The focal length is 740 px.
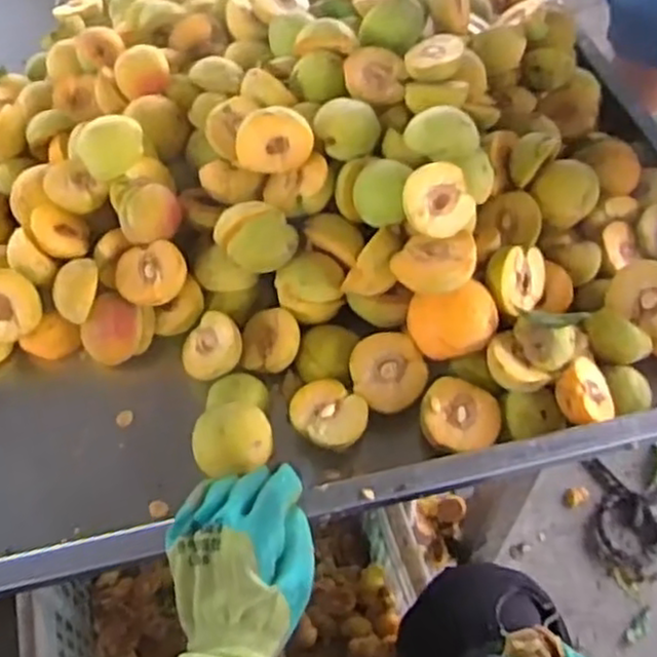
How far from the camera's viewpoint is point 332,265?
26.44 inches

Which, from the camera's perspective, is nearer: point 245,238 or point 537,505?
point 245,238

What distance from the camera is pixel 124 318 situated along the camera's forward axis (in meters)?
0.66

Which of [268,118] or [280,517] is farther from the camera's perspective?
[268,118]

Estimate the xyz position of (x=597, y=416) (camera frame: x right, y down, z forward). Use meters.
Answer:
(0.216, 0.070, 0.605)

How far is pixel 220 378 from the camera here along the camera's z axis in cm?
64.2

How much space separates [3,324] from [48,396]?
0.07 m

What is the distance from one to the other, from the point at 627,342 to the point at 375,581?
36.9 cm

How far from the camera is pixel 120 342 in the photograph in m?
0.66

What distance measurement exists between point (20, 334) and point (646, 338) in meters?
0.55

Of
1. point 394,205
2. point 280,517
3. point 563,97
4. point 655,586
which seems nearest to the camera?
point 280,517

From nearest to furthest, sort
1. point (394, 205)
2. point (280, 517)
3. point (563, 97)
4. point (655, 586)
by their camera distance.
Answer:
point (280, 517) → point (394, 205) → point (563, 97) → point (655, 586)

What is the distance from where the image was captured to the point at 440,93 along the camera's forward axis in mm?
688

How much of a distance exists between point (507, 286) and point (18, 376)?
450mm

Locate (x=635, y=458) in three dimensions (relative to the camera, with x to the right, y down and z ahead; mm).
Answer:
(441, 185, 1089)

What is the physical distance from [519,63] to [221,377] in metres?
0.48

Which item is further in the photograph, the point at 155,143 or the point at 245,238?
the point at 155,143

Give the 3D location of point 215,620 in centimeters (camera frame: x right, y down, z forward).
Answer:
(-7.2, 18.5, 48.4)

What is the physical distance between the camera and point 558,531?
104.1cm

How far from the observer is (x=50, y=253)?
66.6 cm

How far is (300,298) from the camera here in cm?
66.0

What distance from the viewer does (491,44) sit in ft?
2.59

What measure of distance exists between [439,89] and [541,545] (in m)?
0.64
